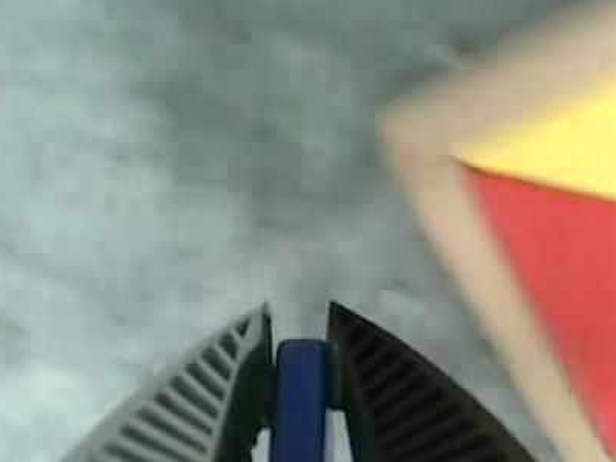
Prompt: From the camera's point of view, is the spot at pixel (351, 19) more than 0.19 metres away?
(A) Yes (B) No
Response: B

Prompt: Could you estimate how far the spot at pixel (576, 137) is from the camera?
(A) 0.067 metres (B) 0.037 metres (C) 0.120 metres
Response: C

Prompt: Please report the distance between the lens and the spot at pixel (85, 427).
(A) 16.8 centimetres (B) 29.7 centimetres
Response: A

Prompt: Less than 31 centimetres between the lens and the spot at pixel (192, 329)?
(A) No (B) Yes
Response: B

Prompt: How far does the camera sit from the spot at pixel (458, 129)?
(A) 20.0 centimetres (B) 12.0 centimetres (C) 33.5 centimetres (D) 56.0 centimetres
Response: B

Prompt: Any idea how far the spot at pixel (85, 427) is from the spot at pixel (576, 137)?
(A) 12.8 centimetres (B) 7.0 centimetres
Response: A

